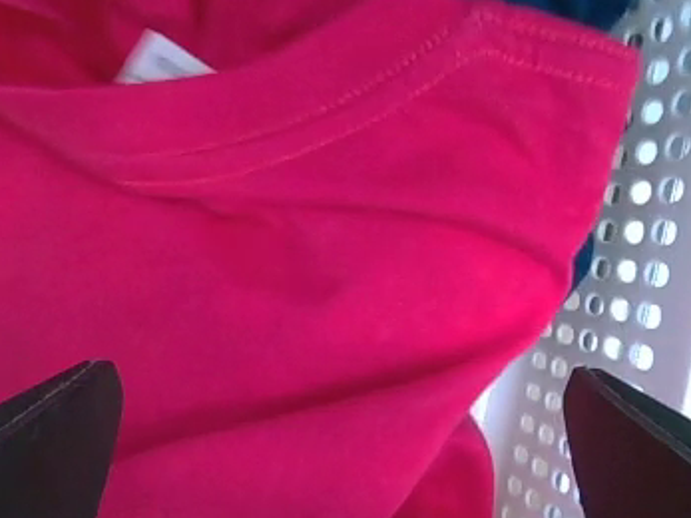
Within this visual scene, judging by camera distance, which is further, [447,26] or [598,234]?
[598,234]

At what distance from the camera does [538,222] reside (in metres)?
0.210

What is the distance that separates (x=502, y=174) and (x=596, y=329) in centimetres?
6.1

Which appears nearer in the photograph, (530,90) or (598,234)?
(530,90)

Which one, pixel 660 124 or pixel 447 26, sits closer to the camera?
pixel 447 26

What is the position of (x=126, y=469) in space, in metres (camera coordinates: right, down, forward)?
(-0.060, 0.058, 0.211)

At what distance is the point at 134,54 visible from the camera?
0.215 m

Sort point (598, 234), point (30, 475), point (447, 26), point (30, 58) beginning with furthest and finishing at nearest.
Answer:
point (598, 234)
point (30, 58)
point (447, 26)
point (30, 475)

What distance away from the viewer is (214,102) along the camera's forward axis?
0.668 ft

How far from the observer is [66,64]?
0.219m

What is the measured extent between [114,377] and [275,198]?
0.077 meters

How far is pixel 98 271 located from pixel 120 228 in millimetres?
14

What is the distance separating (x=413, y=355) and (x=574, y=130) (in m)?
0.074

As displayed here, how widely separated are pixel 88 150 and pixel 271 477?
102 mm

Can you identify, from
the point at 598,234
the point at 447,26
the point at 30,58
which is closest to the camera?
the point at 447,26

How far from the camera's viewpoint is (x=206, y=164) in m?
0.208

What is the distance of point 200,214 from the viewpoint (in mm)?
223

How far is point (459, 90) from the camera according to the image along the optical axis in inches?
7.99

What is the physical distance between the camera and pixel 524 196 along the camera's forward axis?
8.23 inches

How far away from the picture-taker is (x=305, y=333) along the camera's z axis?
0.218 metres

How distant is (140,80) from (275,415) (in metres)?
0.099

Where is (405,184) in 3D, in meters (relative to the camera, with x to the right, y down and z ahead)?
(0.016, -0.020, 0.208)

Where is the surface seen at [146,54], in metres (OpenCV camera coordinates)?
(-0.054, -0.055, 0.214)
